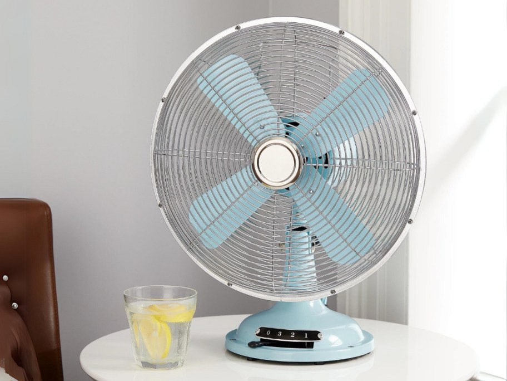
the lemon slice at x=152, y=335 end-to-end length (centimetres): 6
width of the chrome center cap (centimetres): 6
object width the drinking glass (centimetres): 10
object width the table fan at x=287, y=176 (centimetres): 33
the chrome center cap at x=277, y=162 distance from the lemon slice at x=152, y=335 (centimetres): 25
